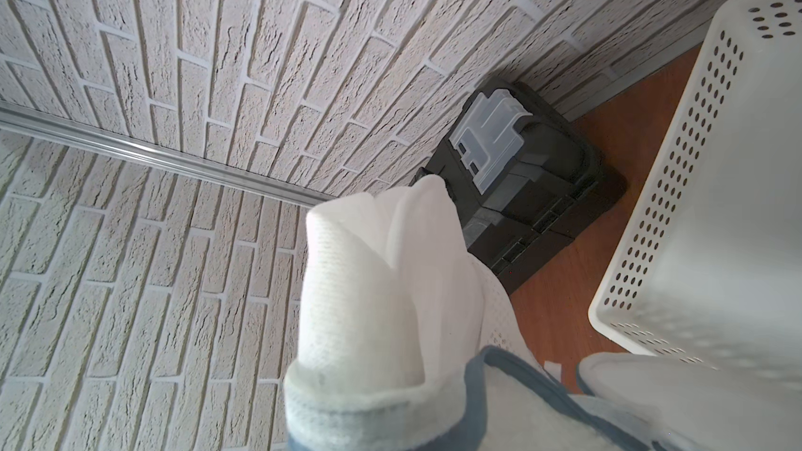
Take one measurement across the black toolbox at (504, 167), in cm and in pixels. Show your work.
True span: about 24.0 cm
Endpoints: (459, 116), (571, 242)
Span in the image = sqrt((571 - 459)^2 + (242 - 116)^2) = 169 px
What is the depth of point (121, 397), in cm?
56.3
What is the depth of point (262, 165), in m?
0.764
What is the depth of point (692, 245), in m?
0.358
